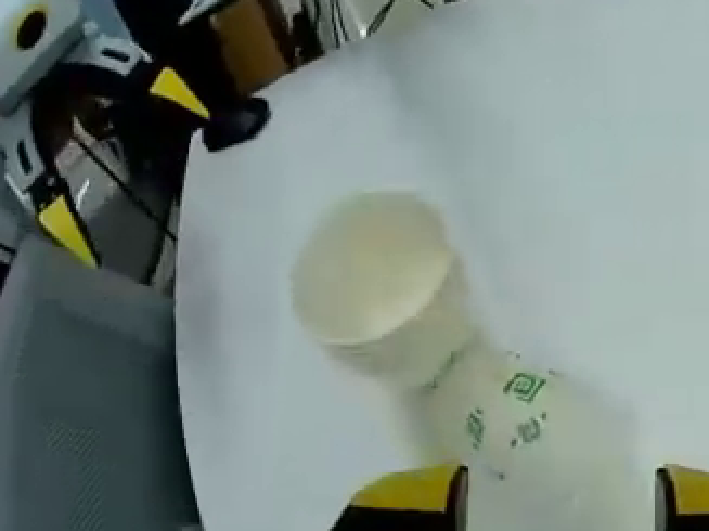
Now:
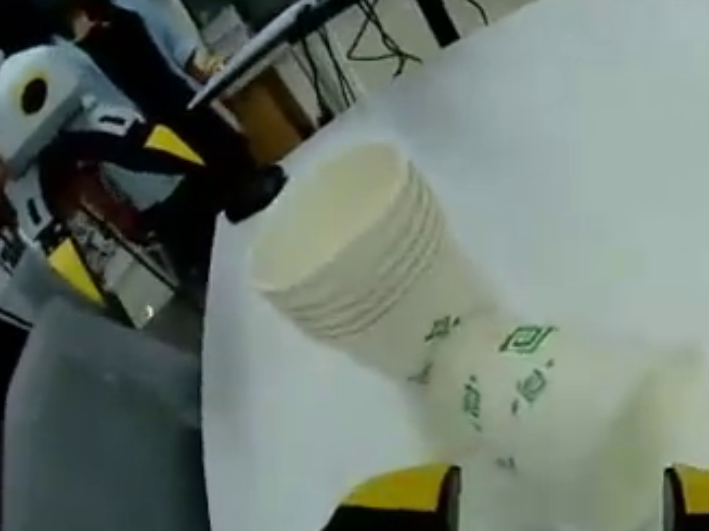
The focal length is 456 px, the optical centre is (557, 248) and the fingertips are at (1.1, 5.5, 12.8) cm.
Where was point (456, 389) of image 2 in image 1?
[460, 414]
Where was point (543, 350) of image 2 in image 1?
[538, 400]
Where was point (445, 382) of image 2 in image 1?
[449, 405]
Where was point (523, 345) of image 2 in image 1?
[522, 393]
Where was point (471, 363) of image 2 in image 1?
[477, 397]
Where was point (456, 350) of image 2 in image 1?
[461, 381]
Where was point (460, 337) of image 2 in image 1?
[464, 371]
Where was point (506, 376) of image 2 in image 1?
[507, 416]
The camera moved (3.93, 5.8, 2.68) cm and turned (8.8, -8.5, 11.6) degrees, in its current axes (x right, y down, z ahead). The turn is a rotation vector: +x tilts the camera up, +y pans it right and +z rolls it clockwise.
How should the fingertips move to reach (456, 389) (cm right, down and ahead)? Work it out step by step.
Match in image 1: (460, 414)
Lens distortion: too large to triangulate
Depth ~ 14.4 cm
Right of the camera ~ -3.4 cm
Down from the camera ~ 4.7 cm
Offset = (right, down, depth) - fingertips = (-3.4, 4.7, 14.4) - (1.1, 5.5, 12.8) = (-4.5, -0.8, 1.6) cm
Is that point where the fingertips would close? no
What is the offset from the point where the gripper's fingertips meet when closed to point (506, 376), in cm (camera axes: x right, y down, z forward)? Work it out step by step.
Match in image 1: (507, 416)
Lens distortion: too large to triangulate
Depth ~ 13.5 cm
Right of the camera = (x - centre x) * depth / focal length = (506 - 557) * 13.5 / 456 = -1.5 cm
Down from the camera = (y - centre y) * depth / focal length = (376 - 248) * 13.5 / 456 = 3.8 cm
Offset = (right, down, depth) - fingertips = (-1.5, 3.8, 13.5) - (1.1, 5.5, 12.8) = (-2.6, -1.7, 0.7) cm
Is that point where the fingertips would close? maybe
